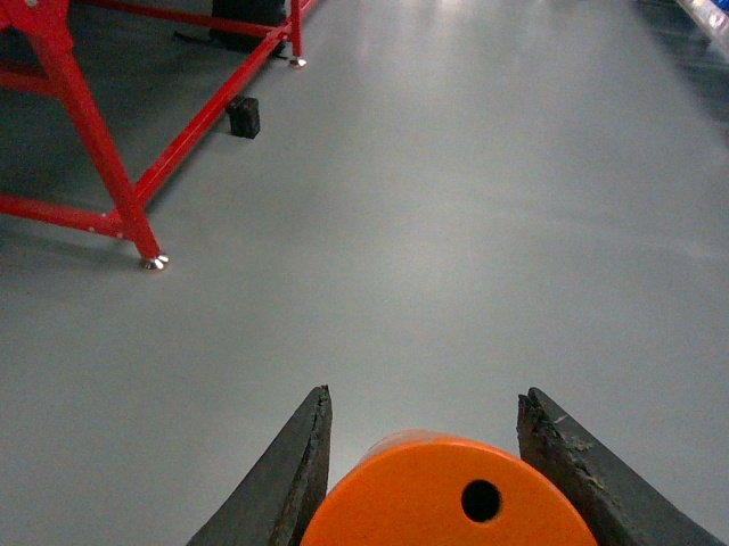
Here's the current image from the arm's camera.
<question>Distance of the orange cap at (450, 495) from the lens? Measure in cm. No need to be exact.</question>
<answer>6 cm.</answer>
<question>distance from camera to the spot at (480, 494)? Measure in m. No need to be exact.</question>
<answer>0.07 m.</answer>
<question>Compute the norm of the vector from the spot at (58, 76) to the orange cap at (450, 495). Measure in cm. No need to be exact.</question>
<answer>109 cm.</answer>
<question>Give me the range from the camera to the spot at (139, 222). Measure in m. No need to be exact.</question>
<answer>1.20 m.</answer>
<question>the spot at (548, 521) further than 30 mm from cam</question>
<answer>Yes.</answer>
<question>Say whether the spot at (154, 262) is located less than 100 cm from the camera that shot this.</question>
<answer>No.</answer>
